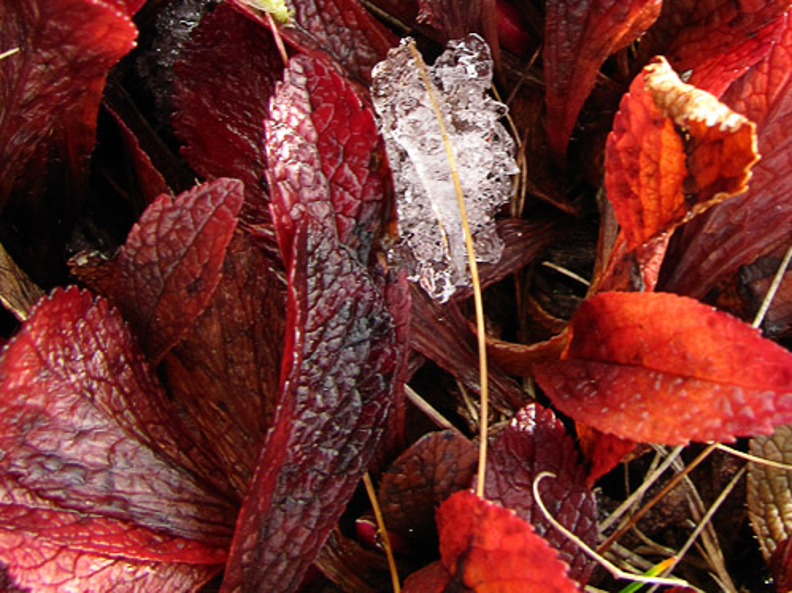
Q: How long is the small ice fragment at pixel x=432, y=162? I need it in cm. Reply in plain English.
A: The object referred to as the small ice fragment at pixel x=432, y=162 is roughly 2.0 centimeters long.
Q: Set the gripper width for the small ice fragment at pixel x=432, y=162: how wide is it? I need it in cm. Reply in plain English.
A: The small ice fragment at pixel x=432, y=162 has a width of 1.0 centimeters.
